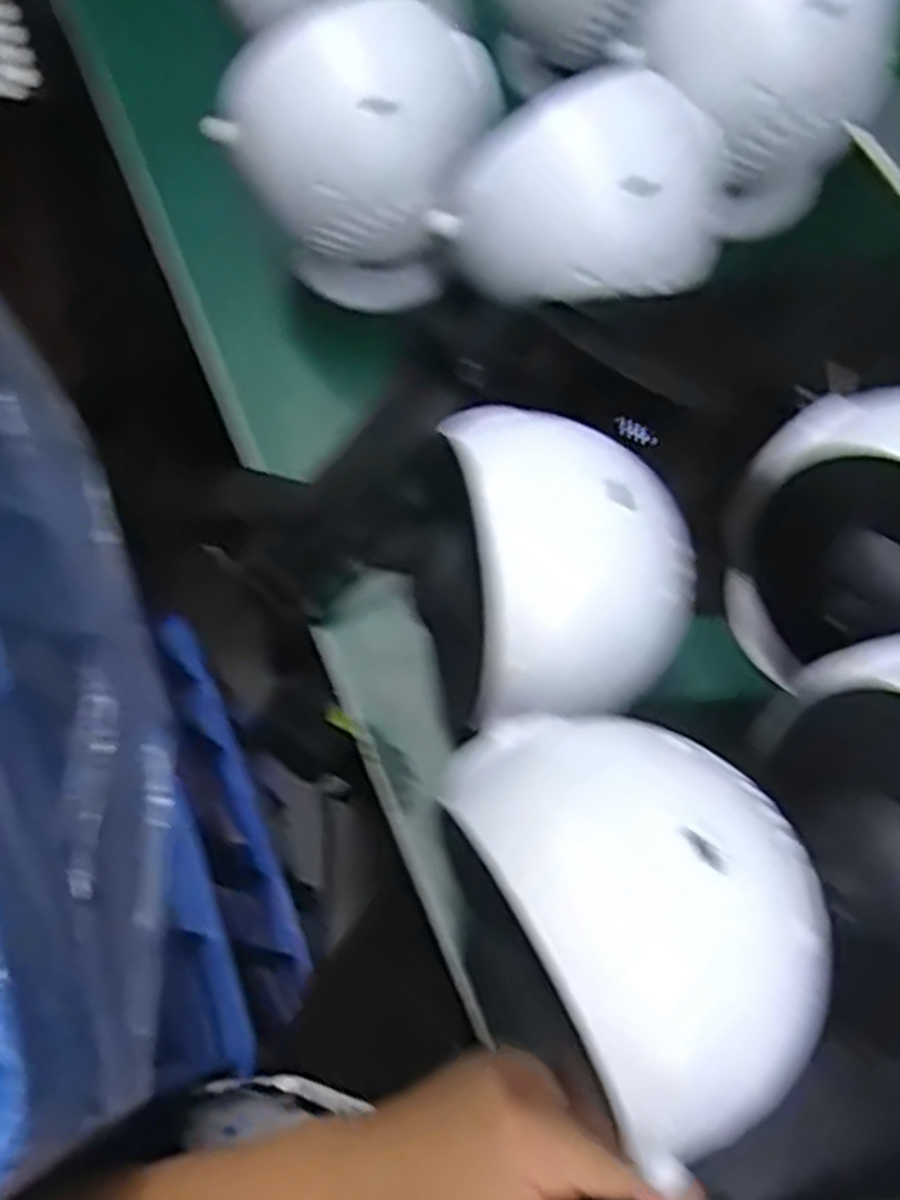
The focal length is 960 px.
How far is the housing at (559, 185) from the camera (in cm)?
36.9
